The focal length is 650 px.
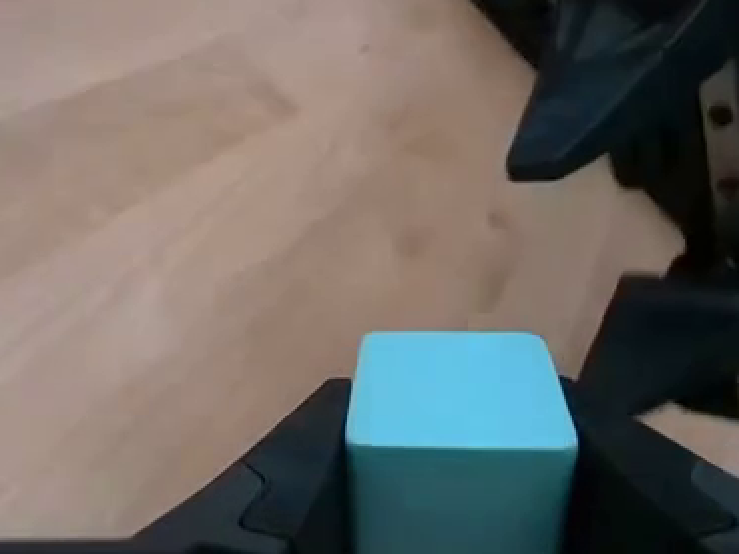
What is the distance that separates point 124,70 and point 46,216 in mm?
85

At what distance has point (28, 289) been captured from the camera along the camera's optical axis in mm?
198

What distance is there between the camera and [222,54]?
1.027 ft

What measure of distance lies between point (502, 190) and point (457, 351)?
1.061 feet

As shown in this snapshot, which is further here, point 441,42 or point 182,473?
point 441,42

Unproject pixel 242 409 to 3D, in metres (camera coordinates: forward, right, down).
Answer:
(0.221, -0.044, 0.046)

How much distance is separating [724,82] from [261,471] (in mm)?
154

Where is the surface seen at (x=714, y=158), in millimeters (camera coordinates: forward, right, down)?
(173, 93, -32)

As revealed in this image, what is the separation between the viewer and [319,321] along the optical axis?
263 mm

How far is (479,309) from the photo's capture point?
0.333m

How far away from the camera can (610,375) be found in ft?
0.494

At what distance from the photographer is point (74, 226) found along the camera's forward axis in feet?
0.717

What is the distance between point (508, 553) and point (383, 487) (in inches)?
0.80

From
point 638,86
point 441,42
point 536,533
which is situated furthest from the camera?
point 441,42

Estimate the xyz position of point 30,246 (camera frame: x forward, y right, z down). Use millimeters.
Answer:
(206, -108, -10)

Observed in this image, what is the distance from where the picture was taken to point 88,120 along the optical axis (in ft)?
0.805

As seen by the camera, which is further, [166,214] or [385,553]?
[166,214]

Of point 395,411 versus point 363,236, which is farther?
point 363,236

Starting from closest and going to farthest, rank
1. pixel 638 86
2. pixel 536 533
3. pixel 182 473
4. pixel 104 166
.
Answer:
1. pixel 536 533
2. pixel 638 86
3. pixel 182 473
4. pixel 104 166

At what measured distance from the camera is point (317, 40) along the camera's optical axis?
37.0 centimetres

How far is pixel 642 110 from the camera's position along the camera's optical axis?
0.128m

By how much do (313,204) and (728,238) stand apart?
0.174m

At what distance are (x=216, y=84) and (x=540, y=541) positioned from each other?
0.863 feet
